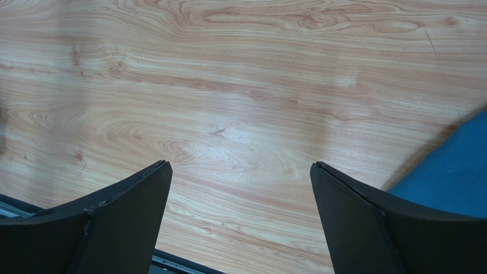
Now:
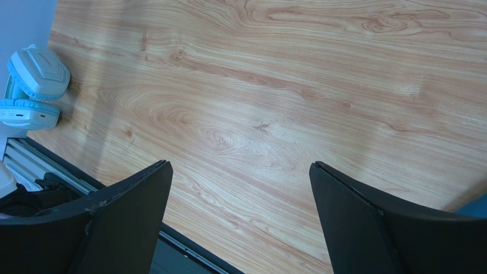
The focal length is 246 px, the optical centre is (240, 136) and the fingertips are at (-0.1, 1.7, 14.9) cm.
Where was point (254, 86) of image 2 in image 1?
[204, 92]
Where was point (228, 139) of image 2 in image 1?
[186, 149]
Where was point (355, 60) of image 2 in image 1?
[296, 57]
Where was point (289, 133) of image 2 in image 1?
[245, 135]
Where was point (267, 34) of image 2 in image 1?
[207, 37]
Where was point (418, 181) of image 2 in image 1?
[364, 163]
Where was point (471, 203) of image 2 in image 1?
[407, 175]
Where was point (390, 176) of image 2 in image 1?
[341, 162]
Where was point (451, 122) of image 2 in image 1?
[384, 107]
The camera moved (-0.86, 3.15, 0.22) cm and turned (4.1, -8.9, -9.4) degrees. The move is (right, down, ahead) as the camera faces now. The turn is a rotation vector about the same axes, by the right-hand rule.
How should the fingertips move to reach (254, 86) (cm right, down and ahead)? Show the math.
In image 1: (204, 92)
Lens distortion: small
Without the rotation = (204, 92) rotated by (-4.1, 8.9, 9.4) degrees = (249, 108)
Disparity in y = 108 - 86 = 22 px
Pixels from centre = 108 - 136 = -28 px
Depth = (focal length * move down - pixels from centre * move ahead) / disparity = (246 * 3.15 - (-28) * 0.22) / 22 = (774.9 - (-6.16)) / 22 = 781.06 / 22 = 35.5 cm
Right of the camera = (x - centre x) * depth / focal length = (254 - 240) * 35.5 / 246 = 2.0 cm
Down from the camera = (y - centre y) * depth / focal length = (86 - 136) * 35.5 / 246 = -7.2 cm
Offset = (right, down, depth) - fingertips = (2.0, -7.2, 35.5) - (-0.1, 1.7, 14.9) = (2.1, -8.9, 20.6) cm
Between the fingers? no
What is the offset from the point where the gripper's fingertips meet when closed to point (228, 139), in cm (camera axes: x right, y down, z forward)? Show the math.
In image 1: (186, 149)
Lens distortion: small
Without the rotation = (186, 149) rotated by (-4.1, 8.9, 9.4) degrees = (222, 160)
Disparity in y = 160 - 139 = 21 px
Pixels from centre = 160 - 136 = 24 px
Depth = (focal length * move down - pixels from centre * move ahead) / disparity = (246 * 3.15 - 24 * 0.22) / 21 = (774.9 - 5.28) / 21 = 769.62 / 21 = 36.6 cm
Right of the camera = (x - centre x) * depth / focal length = (228 - 240) * 36.6 / 246 = -1.8 cm
Down from the camera = (y - centre y) * depth / focal length = (139 - 136) * 36.6 / 246 = 0.4 cm
Offset = (right, down, depth) - fingertips = (-1.8, 0.4, 36.6) - (-0.1, 1.7, 14.9) = (-1.7, -1.3, 21.7) cm
Between the fingers? no
